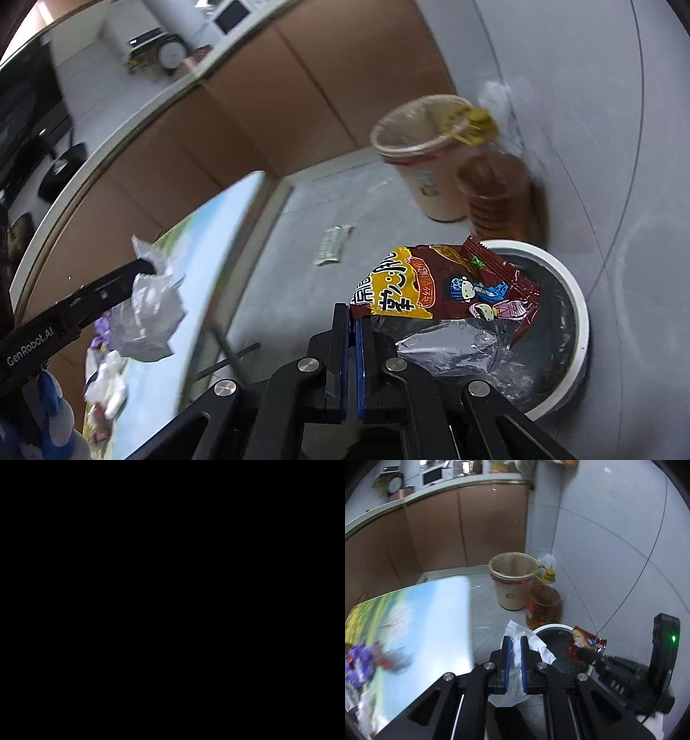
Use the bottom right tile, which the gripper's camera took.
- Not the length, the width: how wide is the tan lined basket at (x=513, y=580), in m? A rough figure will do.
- I'd say 0.22 meters.
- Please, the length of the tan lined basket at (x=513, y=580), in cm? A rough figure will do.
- Roughly 35 centimeters.
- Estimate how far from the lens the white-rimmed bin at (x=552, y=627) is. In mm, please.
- Maybe 447 millimeters.
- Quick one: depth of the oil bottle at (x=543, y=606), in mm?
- It's roughly 591 millimeters from the lens.
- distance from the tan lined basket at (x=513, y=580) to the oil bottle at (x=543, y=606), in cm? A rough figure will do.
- Best guess: 18 centimeters.
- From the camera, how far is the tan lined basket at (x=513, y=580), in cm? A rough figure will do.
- Roughly 62 centimeters.
